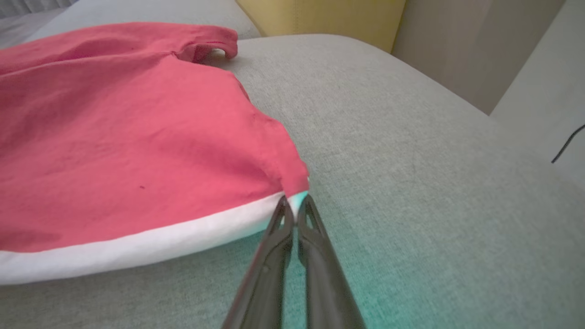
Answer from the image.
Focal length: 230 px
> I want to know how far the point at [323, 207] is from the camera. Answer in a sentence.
The distance from the camera to the point at [323, 207] is 14.0 cm.
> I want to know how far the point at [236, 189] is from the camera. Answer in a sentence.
The distance from the camera to the point at [236, 189] is 12.0 cm.
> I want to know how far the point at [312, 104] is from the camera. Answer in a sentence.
The distance from the camera to the point at [312, 104] is 20.7 cm.
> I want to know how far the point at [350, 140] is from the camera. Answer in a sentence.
The distance from the camera to the point at [350, 140] is 17.7 cm.
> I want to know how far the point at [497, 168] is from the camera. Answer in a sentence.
The distance from the camera to the point at [497, 168] is 17.0 cm.
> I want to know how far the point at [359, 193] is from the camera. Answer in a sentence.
The distance from the camera to the point at [359, 193] is 14.8 cm.
